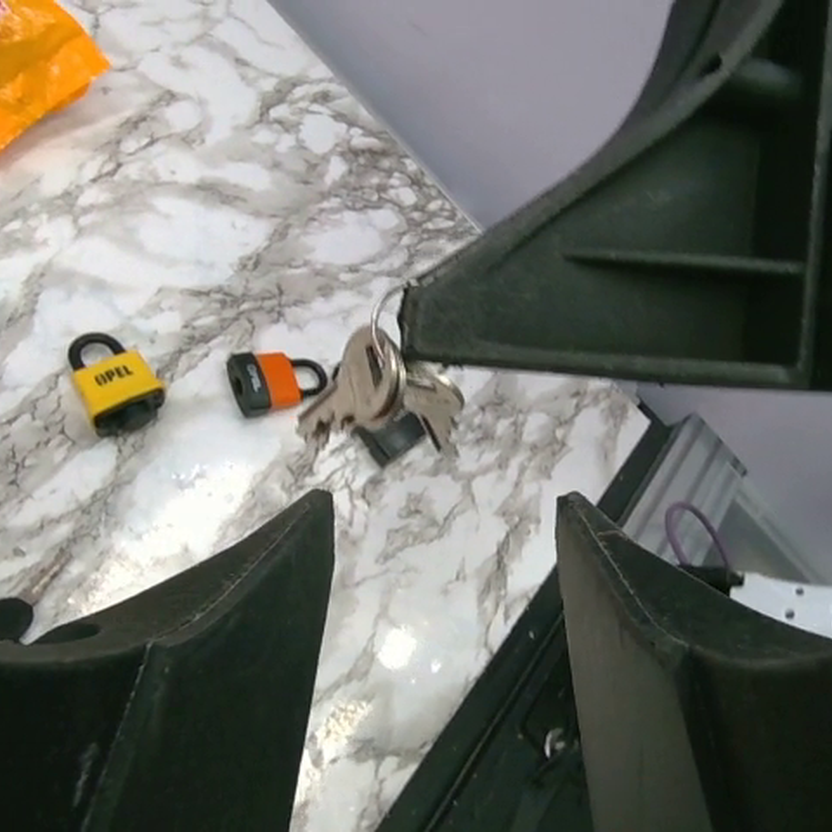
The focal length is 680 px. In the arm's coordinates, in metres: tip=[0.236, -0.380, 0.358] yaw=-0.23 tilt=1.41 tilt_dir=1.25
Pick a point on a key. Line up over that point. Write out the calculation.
Key: at (432, 397)
Where the gripper would land: (180, 695)
Error right in the picture ≈ -0.012 m, after correcting for the viewing angle (in raw pixels, the point is right of the landing spot)
Error up in the picture ≈ 0.017 m
Picture right, in the arm's axes = (cos(yaw), sin(yaw)) = (cos(-0.23), sin(-0.23)) = (0.974, -0.228)
Picture up, in the arm's axes = (-sin(yaw), cos(yaw)) = (0.228, 0.974)
Move = error right × picture right + error up × picture up = -0.012 × (0.974, -0.228) + 0.017 × (0.228, 0.974) = (-0.008, 0.019) m
Target = tip + move = (0.236, -0.380) + (-0.008, 0.019) = (0.228, -0.361) m
Length of the move = √((-0.008)² + 0.019²) = 0.021 m
Already lined up (within 0.02 m)? 0.021 ≥ 0.02, so no
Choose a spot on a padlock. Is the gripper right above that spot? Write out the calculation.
Padlock: at (120, 390)
Where the gripper would land: (180, 695)
Error right in the picture ≈ -0.077 m
Error up in the picture ≈ 0.172 m
Picture right, in the arm's axes = (cos(yaw), sin(yaw)) = (cos(-0.23), sin(-0.23)) = (0.974, -0.228)
Picture up, in the arm's axes = (-sin(yaw), cos(yaw)) = (0.228, 0.974)
Move = error right × picture right + error up × picture up = -0.077 × (0.974, -0.228) + 0.172 × (0.228, 0.974) = (-0.036, 0.185) m
Target = tip + move = (0.236, -0.380) + (-0.036, 0.185) = (0.200, -0.195) m
Length of the move = √((-0.036)² + 0.185²) = 0.188 m
Lined up (within 0.02 m)? 0.188 ≥ 0.02, so no
